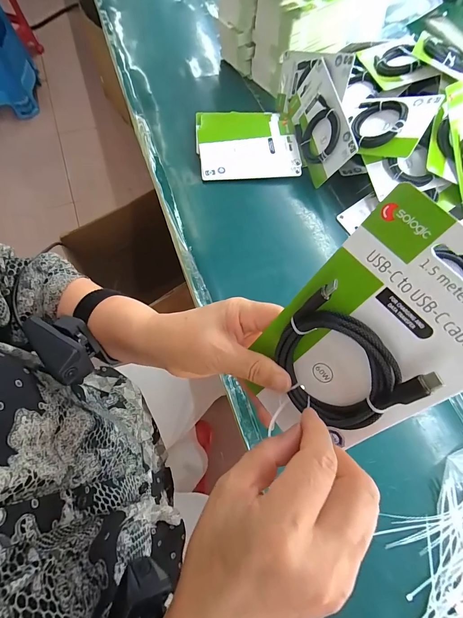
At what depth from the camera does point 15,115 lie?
1588 mm

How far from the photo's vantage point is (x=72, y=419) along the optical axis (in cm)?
25.8

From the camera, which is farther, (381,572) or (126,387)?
(126,387)

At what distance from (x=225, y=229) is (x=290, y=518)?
447 millimetres

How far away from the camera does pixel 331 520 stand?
14.5 centimetres

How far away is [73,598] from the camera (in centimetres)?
19.7

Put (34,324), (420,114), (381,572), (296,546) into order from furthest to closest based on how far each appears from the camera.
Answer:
(420,114)
(381,572)
(34,324)
(296,546)

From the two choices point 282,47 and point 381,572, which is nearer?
point 381,572

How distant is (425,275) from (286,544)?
0.472ft

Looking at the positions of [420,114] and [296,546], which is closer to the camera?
[296,546]

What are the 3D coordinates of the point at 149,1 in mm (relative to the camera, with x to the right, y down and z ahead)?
(-236, -880, 875)

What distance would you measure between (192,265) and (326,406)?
12.51 inches

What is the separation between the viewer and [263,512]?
0.144 metres

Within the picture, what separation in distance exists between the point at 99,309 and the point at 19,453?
0.387ft

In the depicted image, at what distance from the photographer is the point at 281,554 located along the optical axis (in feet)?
0.434

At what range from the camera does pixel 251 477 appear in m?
0.174

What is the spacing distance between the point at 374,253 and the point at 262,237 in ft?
1.118

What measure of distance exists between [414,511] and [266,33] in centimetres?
83.1

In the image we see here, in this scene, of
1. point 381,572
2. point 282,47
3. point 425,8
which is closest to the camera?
point 381,572

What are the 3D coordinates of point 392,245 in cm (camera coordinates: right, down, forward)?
(8.6, -3.4, 16.2)

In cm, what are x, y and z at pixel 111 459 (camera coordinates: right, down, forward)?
(-11.8, 14.8, 30.1)

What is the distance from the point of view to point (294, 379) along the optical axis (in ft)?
0.724

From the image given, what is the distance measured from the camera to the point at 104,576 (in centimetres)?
23.1
